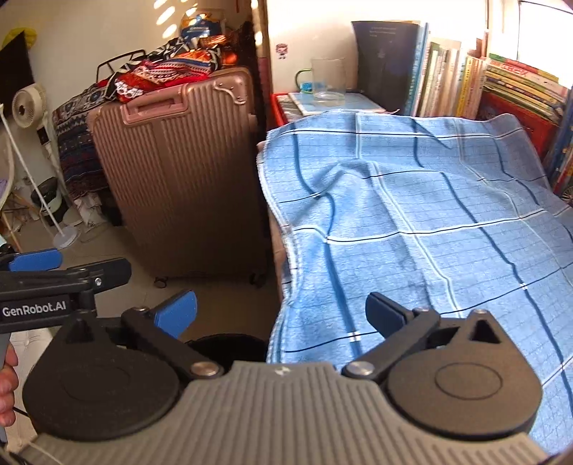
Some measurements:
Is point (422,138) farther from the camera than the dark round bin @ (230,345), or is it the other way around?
The dark round bin @ (230,345).
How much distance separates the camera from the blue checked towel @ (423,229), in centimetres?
28.3 cm.
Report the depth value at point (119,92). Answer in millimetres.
519 mm.
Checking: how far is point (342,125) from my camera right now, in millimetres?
373 mm.
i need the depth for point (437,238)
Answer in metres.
0.269 m.
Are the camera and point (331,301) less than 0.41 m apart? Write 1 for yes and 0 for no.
1
